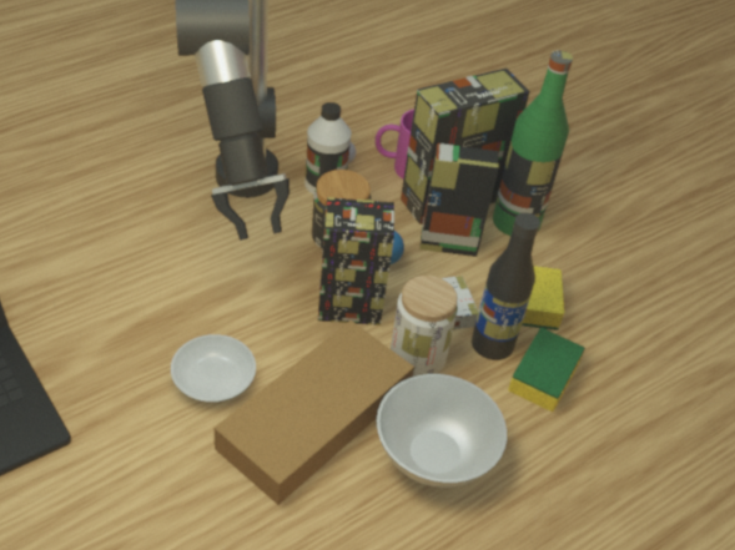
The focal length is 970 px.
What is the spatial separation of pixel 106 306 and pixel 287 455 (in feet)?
1.218

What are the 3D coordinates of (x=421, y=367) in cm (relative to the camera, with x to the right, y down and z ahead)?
(7.0, 12.0, 127.2)

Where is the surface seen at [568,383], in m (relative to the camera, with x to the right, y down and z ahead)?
(0.267, 0.144, 1.303)

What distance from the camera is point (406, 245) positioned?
1469mm

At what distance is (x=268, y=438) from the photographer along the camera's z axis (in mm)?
1149

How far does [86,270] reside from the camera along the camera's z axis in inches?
54.10

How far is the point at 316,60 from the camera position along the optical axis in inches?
70.35

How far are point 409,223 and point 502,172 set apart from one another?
16.3 centimetres

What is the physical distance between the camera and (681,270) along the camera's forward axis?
1.485 meters

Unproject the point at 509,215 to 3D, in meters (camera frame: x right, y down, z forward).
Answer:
(0.214, -0.090, 1.477)

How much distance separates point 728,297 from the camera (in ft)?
4.767

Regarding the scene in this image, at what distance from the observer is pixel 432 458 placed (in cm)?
120.4

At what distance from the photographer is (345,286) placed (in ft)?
4.248

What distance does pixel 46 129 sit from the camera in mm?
1583
